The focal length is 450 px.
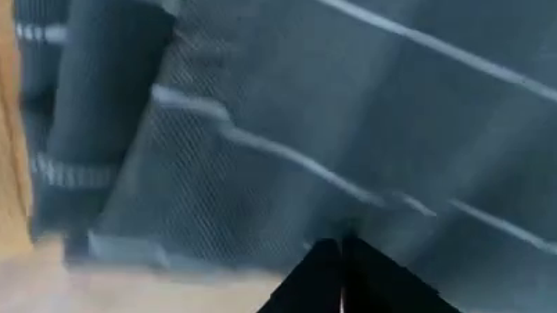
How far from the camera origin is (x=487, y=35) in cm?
12.7

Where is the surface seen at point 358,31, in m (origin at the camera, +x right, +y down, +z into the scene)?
(0.022, -0.034, 0.126)

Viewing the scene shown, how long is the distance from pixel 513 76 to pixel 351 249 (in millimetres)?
75

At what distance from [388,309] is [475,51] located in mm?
89

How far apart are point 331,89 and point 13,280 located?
0.480 feet

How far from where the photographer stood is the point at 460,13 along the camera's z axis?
126mm

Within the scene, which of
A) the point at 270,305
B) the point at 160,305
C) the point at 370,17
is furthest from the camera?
the point at 160,305

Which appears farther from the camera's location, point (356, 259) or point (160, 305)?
point (160, 305)

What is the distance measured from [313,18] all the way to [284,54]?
1.3 centimetres

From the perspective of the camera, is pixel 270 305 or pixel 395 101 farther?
pixel 395 101

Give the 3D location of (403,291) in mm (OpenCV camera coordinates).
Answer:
(21, 23, 74)

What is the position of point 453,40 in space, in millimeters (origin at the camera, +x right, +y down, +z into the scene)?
(49, -32, 127)

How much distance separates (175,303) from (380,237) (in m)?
0.095

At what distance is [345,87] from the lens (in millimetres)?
127

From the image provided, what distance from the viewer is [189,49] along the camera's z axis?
0.125 metres

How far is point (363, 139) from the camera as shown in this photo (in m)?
0.130

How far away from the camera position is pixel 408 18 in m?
0.125

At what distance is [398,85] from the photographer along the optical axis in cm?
12.8

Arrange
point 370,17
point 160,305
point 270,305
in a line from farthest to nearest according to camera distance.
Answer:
point 160,305 > point 370,17 > point 270,305

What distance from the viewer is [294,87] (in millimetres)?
127

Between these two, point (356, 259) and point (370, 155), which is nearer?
point (356, 259)

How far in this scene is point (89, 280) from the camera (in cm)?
17.7
